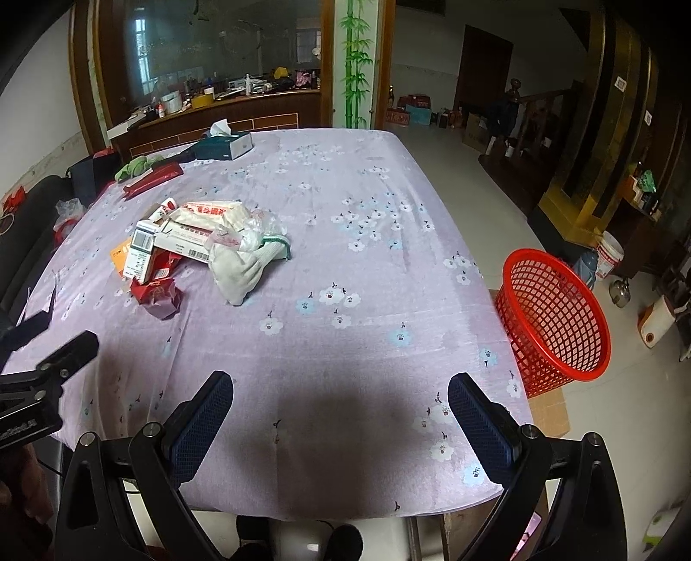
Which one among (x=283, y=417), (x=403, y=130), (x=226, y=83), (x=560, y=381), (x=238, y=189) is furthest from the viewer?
(x=403, y=130)

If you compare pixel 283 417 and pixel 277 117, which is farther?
pixel 277 117

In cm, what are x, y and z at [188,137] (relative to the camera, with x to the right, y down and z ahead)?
(-73.9, -77.9, 95.4)

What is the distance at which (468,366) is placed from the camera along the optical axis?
231mm

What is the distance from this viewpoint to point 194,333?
25.7 centimetres

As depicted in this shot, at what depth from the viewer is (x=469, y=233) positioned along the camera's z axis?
5.387ft

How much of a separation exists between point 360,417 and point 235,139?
2.134 feet

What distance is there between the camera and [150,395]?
0.671 feet

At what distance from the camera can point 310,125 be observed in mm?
1038

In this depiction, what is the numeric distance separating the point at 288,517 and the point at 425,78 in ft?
16.677

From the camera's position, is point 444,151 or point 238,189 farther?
point 444,151

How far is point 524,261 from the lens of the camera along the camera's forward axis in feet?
1.047

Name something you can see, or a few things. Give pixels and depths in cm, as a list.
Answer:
- worktop (345, 242): 35.1 cm
- red basket (555, 314): 32.5 cm

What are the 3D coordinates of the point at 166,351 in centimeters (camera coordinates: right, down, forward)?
(-18.9, 5.8, 24.0)

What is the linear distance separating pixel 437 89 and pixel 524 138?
2056mm

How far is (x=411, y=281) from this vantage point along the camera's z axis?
12.07 inches

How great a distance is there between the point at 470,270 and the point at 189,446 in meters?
0.343

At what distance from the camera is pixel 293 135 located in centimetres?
66.9
